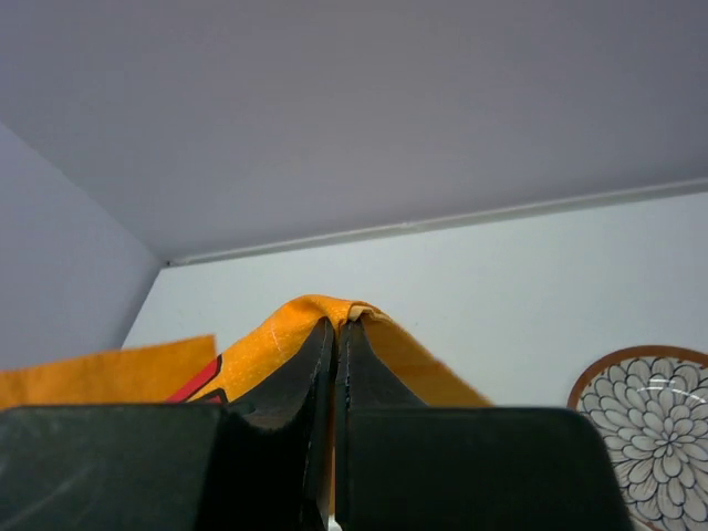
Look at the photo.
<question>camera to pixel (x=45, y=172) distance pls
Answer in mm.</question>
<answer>833 mm</answer>
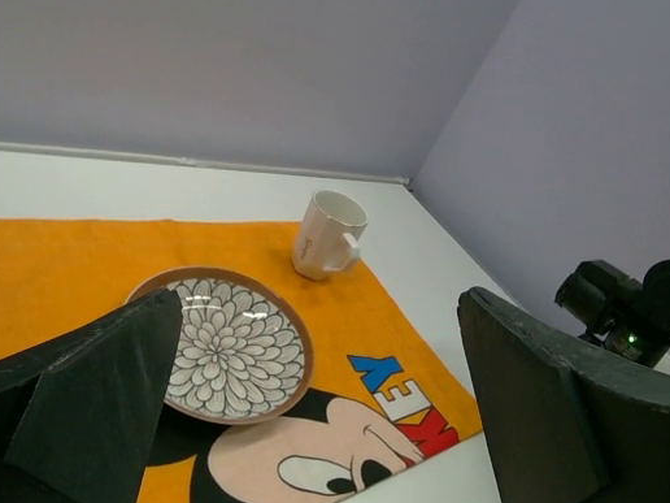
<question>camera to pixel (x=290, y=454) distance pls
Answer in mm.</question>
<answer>492 mm</answer>
